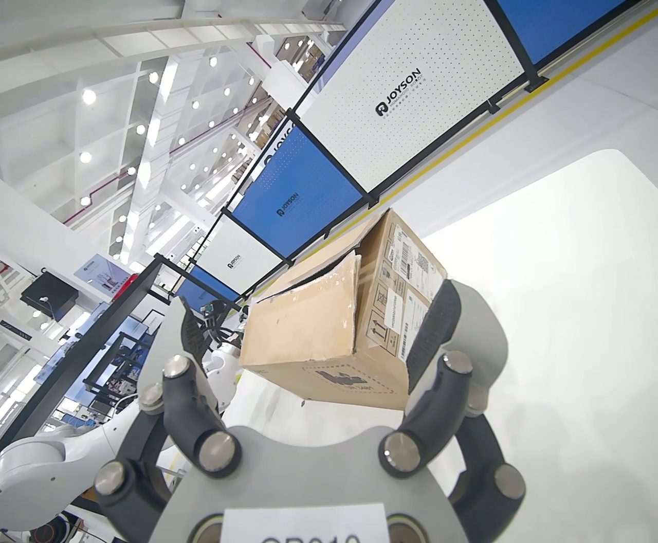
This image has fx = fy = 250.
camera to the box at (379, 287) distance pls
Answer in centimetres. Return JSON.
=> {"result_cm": 29.8}
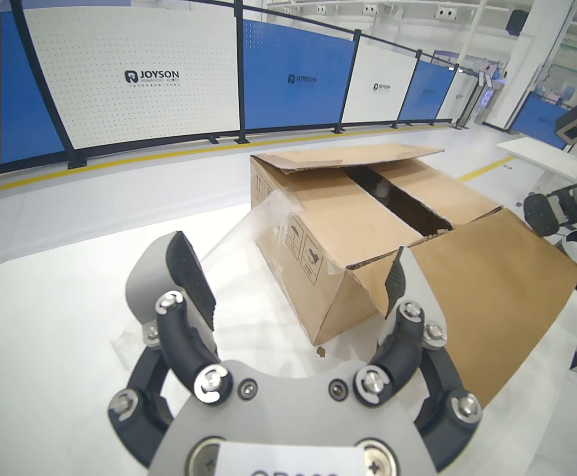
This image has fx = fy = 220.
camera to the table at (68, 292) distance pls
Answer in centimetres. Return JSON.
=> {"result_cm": 29.7}
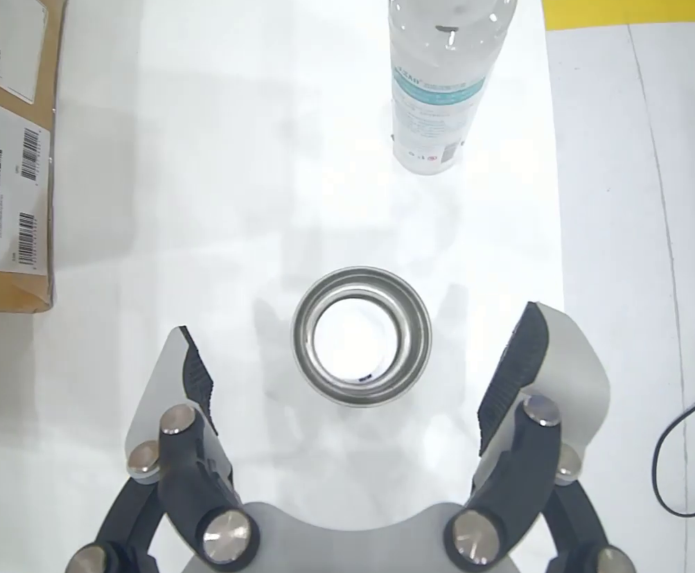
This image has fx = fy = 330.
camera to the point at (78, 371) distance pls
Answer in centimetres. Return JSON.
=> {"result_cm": 23.7}
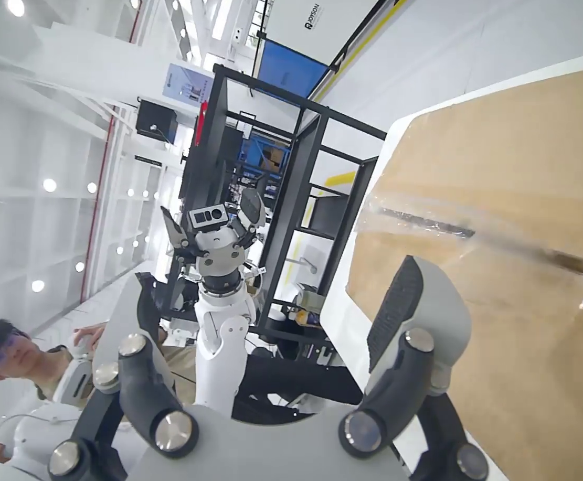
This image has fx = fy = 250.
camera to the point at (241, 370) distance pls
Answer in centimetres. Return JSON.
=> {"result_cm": 45.2}
